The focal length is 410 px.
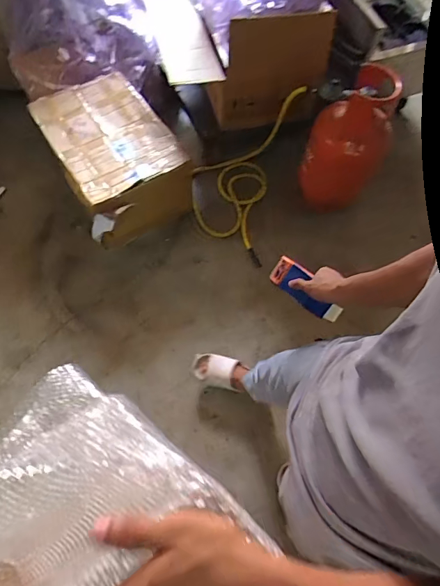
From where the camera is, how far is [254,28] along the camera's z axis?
1.398 meters

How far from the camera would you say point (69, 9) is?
175.9 centimetres

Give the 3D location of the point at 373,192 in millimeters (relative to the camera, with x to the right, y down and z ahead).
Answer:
(634, -416, 1687)

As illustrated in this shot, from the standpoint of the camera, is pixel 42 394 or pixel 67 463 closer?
pixel 67 463

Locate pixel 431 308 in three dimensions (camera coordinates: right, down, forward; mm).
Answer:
(177, 13, 342)

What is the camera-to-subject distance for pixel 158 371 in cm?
148.9

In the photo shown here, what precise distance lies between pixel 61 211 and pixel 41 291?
35.9 centimetres

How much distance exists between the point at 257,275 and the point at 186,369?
18.93 inches

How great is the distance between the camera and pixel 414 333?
359 mm

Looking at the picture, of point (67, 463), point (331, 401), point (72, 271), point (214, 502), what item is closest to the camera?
point (214, 502)

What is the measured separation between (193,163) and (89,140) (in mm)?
467

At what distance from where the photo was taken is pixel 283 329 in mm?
1531

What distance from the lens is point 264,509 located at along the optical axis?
4.185ft

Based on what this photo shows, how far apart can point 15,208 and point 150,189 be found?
58.5cm

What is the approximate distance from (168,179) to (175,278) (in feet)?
1.590

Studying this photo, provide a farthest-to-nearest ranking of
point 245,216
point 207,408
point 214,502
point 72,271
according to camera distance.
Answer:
point 245,216 → point 72,271 → point 207,408 → point 214,502

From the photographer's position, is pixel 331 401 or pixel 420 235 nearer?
pixel 331 401

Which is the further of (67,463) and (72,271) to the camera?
(72,271)

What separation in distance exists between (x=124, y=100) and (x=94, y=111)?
13.0 cm

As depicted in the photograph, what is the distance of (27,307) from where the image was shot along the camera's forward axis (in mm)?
1509

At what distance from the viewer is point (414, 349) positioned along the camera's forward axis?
35.3 centimetres

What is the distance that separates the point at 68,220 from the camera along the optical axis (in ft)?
5.469

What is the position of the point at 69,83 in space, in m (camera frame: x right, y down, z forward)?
(-0.617, -0.856, 1.671)
